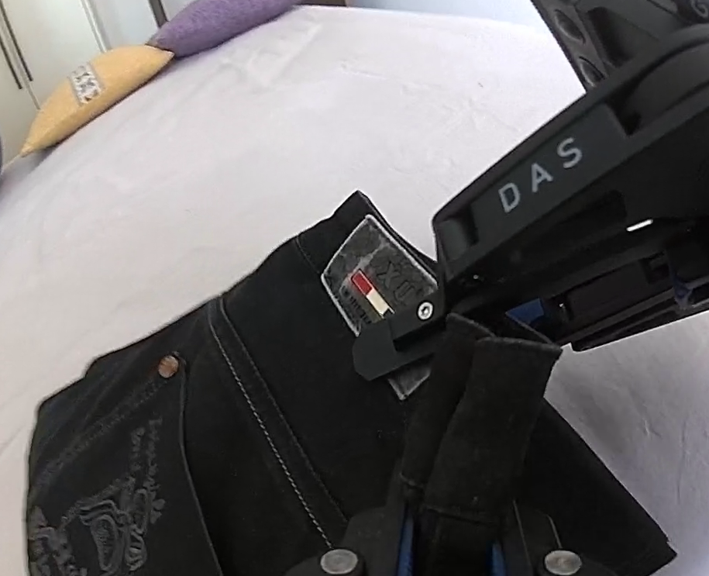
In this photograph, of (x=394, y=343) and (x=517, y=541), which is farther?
(x=394, y=343)

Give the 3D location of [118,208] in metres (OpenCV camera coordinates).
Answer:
(-0.273, -0.095, 0.501)

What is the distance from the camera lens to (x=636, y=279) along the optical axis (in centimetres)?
11.4

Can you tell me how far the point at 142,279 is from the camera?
37.3 centimetres

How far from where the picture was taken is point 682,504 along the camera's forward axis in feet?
0.49

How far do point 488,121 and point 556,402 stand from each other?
0.27 metres

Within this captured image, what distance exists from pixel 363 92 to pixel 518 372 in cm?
48.4

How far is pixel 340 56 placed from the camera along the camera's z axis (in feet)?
2.10

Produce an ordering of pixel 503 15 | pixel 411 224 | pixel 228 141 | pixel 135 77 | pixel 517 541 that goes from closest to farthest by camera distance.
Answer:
pixel 517 541
pixel 411 224
pixel 228 141
pixel 135 77
pixel 503 15

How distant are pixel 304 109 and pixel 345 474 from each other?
46.0cm

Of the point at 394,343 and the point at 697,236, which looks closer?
the point at 697,236

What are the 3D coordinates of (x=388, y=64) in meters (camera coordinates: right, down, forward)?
(0.031, -0.281, 0.557)

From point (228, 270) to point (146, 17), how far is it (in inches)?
122.39

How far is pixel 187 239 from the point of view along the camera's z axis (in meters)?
0.39

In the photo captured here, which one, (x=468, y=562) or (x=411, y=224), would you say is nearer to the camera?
(x=468, y=562)

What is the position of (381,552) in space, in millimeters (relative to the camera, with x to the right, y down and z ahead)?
(3, 48, 78)

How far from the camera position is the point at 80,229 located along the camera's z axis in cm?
50.9

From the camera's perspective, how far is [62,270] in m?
0.45

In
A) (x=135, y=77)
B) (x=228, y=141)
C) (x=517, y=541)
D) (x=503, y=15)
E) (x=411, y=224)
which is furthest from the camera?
(x=503, y=15)

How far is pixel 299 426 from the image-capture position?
6.38 inches

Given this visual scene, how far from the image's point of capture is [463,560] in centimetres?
8.0

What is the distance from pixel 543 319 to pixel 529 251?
39 millimetres
